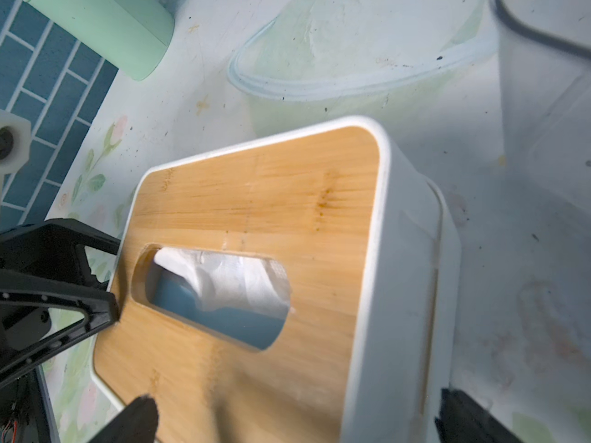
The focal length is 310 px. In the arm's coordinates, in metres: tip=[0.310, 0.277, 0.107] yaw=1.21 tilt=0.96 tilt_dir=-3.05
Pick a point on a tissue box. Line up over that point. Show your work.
Tissue box: at (312, 414)
Spot straight below the gripper: (292, 405)
Offset right in the picture ≈ 0.010 m
Offset up in the picture ≈ -0.002 m
Picture right, in the arm's axes = (cos(yaw), sin(yaw)) = (cos(1.21), sin(1.21)) = (0.353, 0.936)
Picture up, in the arm's axes = (-sin(yaw), cos(yaw)) = (-0.936, 0.353)
Move = offset right × picture right + offset up × picture up = 0.010 × (0.353, 0.936) + (-0.002) × (-0.936, 0.353) = (0.005, 0.009) m
New position = tip + move = (0.310, 0.277) + (0.005, 0.009) = (0.315, 0.286) m
Distance to move = √(0.005² + 0.009²) = 0.010 m
Lined up before moving (within 0.02 m)? 0.010 < 0.02, so yes
